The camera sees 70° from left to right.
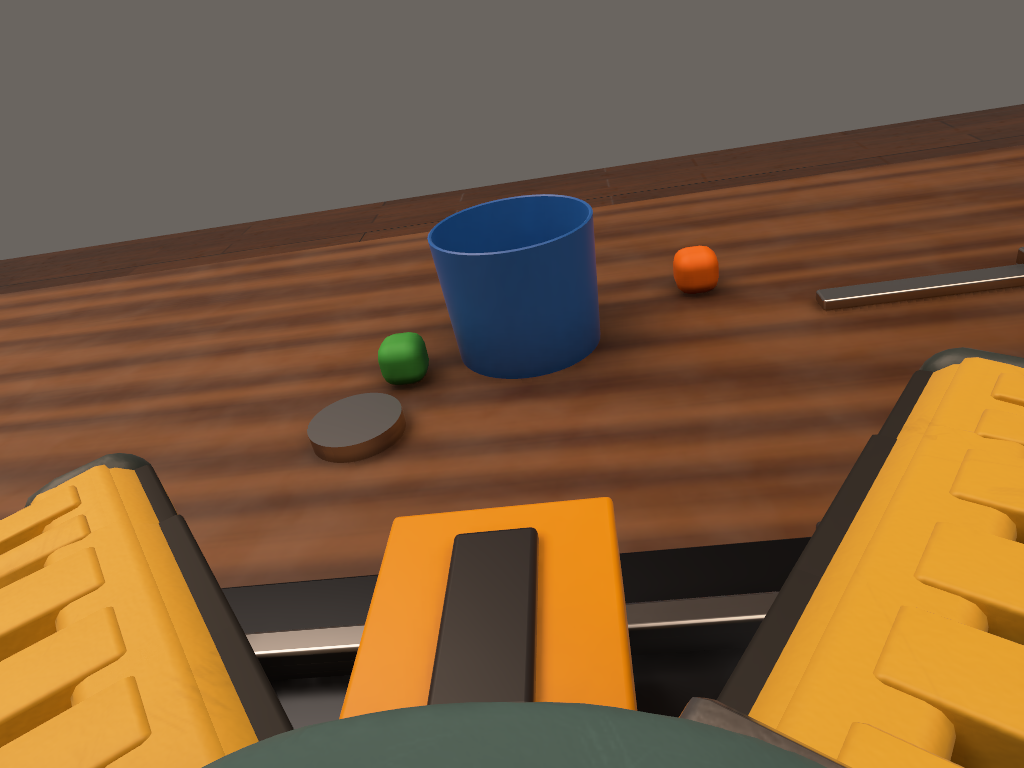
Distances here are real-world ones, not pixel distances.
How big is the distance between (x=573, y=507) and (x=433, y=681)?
0.231ft

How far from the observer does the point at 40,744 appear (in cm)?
6.7

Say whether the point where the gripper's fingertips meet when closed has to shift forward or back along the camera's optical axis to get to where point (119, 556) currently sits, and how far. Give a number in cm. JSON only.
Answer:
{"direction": "back", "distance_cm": 2.7}

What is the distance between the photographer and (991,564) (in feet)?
0.221

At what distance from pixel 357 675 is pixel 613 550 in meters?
0.075

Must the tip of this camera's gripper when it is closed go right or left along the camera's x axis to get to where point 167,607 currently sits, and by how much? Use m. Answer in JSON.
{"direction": "left", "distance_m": 0.041}

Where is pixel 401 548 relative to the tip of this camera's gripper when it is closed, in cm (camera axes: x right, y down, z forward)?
(-3.6, 3.4, 10.2)

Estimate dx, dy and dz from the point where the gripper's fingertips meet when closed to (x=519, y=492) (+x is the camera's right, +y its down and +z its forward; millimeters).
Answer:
(1, 38, 246)

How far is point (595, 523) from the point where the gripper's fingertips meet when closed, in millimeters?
103

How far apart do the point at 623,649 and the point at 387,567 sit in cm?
7.4

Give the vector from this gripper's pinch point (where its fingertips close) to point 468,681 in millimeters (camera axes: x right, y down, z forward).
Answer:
(-12, 54, 53)

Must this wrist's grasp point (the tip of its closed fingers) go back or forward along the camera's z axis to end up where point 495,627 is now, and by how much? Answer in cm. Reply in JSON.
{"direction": "forward", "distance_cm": 6.6}

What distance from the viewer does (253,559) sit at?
353mm

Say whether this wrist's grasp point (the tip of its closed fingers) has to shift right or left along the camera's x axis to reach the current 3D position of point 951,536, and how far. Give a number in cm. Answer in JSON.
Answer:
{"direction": "right", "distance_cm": 4.0}

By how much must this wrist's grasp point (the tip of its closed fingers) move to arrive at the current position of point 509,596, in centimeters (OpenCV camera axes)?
(-0.3, 4.0, 7.4)

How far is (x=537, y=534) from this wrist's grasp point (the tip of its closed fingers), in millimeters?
99

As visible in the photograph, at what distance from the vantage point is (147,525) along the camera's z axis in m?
0.097

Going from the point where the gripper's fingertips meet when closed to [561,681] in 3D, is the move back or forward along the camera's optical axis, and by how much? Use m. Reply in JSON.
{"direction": "forward", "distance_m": 0.054}

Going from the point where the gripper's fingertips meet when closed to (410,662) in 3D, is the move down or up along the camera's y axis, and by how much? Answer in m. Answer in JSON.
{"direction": "down", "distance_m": 0.054}

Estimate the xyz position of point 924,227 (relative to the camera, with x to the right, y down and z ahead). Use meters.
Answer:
(0.312, -0.118, 0.552)
